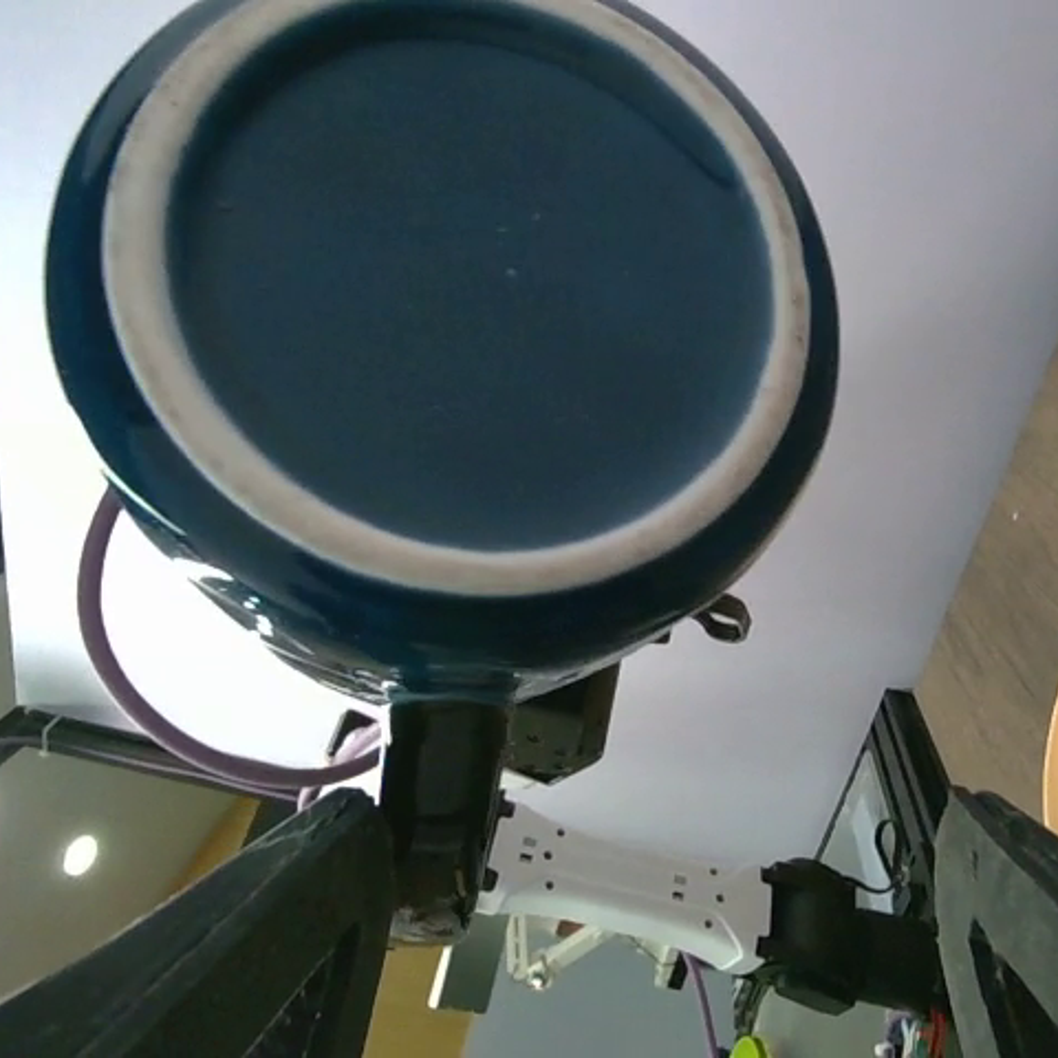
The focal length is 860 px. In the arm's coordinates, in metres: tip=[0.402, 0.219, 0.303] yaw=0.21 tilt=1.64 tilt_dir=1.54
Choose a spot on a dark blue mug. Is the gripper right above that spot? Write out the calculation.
Dark blue mug: at (441, 296)
Going straight down, the gripper lands at: (664, 839)
Gap right in the image ≈ 0.049 m, ignoring height (the point only appears left of the landing spot because of the viewpoint)
Gap up in the image ≈ 0.002 m
Image right, in the arm's axes = (cos(yaw), sin(yaw)) = (cos(0.21), sin(0.21)) = (0.978, 0.208)
Image up, in the arm's axes = (-sin(yaw), cos(yaw)) = (-0.208, 0.978)
Move = gap right · image right + gap up · image up = 0.049 · (0.978, 0.208) + 0.002 · (-0.208, 0.978) = (0.048, 0.012) m
New position = tip + move = (0.402, 0.219) + (0.048, 0.012) = (0.450, 0.231) m
Length of the move = √(0.048² + 0.012²) = 0.049 m
Lined up (within 0.02 m)? 0.049 ≥ 0.02, so no
